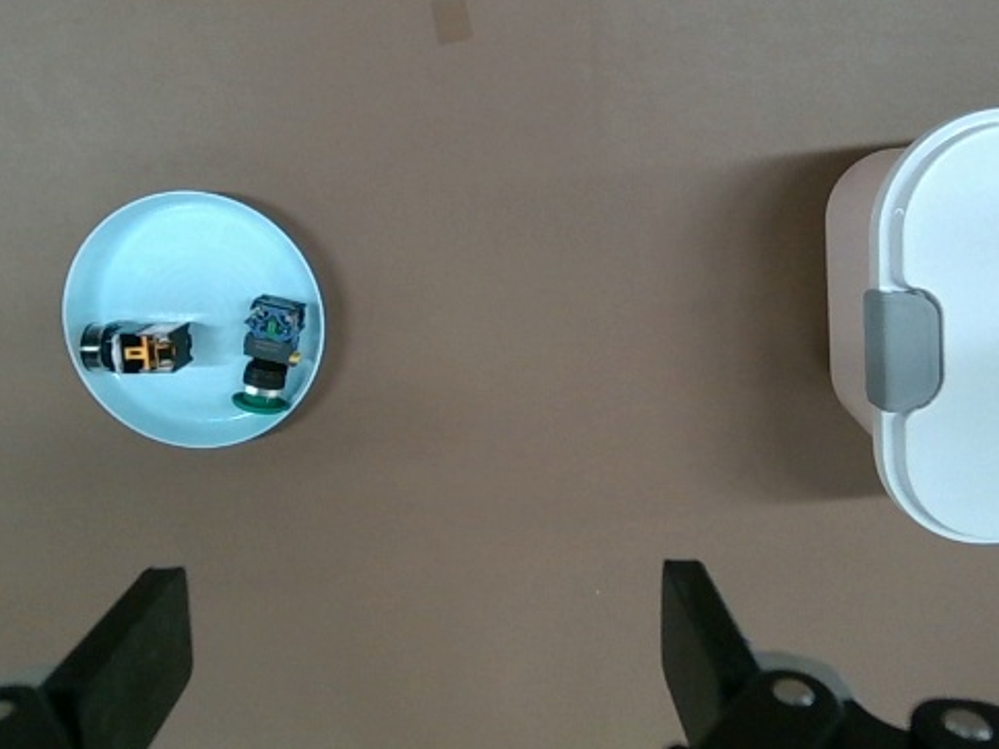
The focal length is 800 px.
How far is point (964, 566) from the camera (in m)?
0.598
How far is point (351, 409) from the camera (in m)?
0.587
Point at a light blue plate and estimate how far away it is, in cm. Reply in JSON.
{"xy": [178, 256], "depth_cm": 57.1}
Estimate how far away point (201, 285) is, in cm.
57.4
